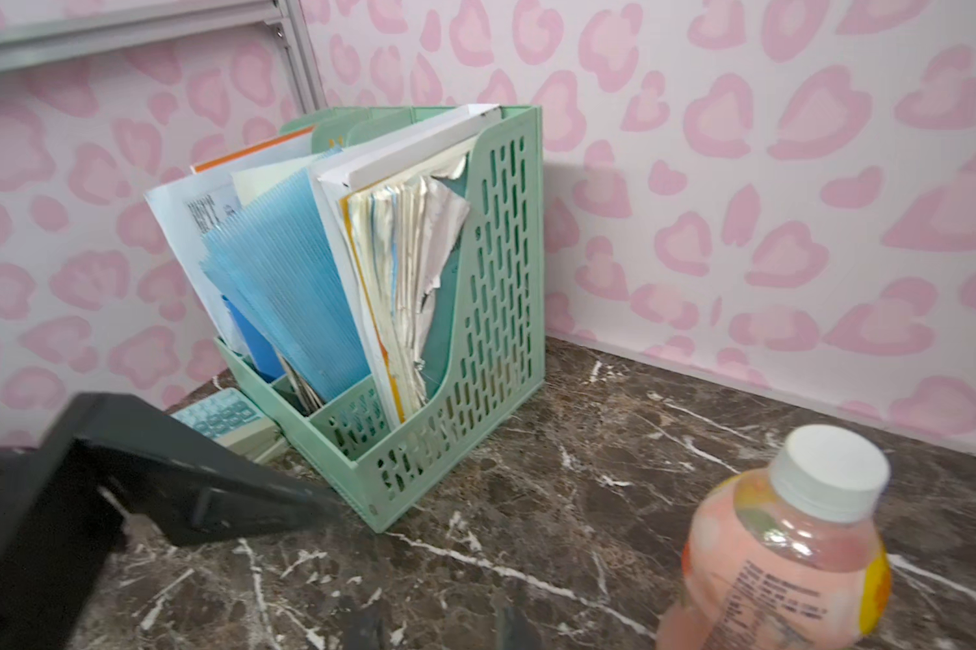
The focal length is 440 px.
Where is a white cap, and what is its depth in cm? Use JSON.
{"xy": [829, 468], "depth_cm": 15.4}
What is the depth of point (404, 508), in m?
0.42
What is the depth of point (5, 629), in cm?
10.9
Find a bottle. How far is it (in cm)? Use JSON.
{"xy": [786, 587], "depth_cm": 17.0}
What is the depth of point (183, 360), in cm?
66.8
